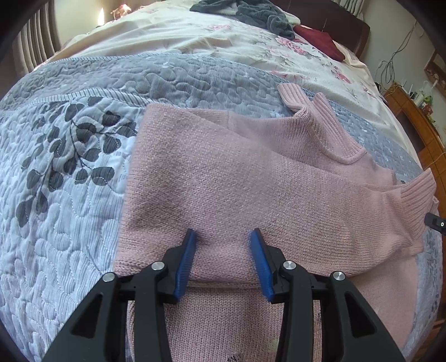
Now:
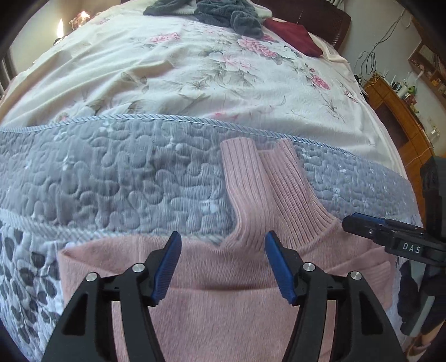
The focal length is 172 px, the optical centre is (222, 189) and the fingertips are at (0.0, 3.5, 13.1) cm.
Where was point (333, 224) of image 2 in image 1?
[362, 150]
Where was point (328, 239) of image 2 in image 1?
[360, 160]
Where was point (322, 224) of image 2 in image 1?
[355, 148]
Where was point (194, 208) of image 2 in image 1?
[265, 112]
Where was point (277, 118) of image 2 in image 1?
[313, 83]
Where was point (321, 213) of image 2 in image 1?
[352, 141]
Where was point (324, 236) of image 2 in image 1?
[357, 157]
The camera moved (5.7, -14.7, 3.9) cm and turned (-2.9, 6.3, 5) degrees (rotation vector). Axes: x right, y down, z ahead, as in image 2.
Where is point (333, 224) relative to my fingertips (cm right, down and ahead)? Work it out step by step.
In image 1: (362, 150)
Lens distortion: too large to triangulate
Depth ≈ 19.8 cm
Right of the camera ≈ 15.3 cm
Down from the camera ≈ 4.8 cm
From the fingertips = (right, down, depth) - fingertips = (15.3, 4.8, 19.8) - (0.0, 3.5, 13.1) = (15.3, 1.3, 6.7) cm
Is that point where the fingertips would close? no
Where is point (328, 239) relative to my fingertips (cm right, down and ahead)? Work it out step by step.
In image 1: (360, 160)
Lens distortion: too large to triangulate
Depth ≈ 19.7 cm
Right of the camera ≈ 14.5 cm
Down from the camera ≈ 6.9 cm
From the fingertips = (right, down, depth) - fingertips = (14.5, 6.9, 19.7) - (0.0, 3.5, 13.1) = (14.5, 3.4, 6.6) cm
Is that point where the fingertips would close? no
